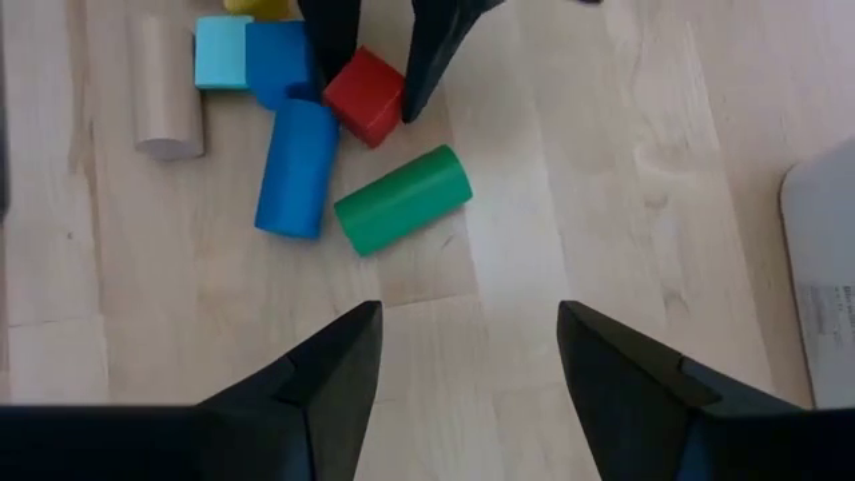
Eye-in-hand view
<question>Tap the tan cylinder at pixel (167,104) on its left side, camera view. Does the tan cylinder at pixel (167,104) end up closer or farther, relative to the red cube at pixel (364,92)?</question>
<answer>Closer.</answer>
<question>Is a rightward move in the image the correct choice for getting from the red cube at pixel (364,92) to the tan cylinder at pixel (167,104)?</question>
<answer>No.</answer>
